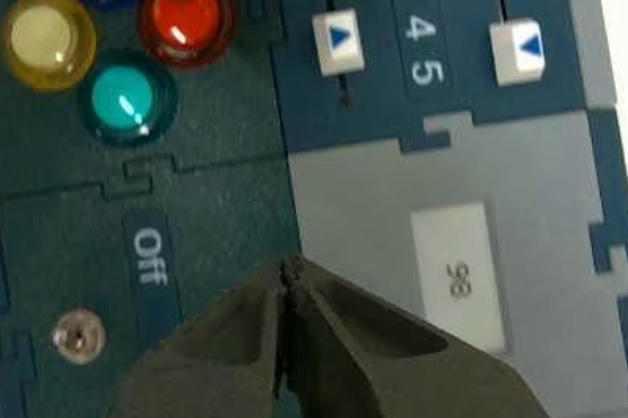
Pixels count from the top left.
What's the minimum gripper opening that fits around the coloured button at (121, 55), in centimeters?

About 3.0 cm.

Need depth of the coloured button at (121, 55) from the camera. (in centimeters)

22.1 cm from the camera.

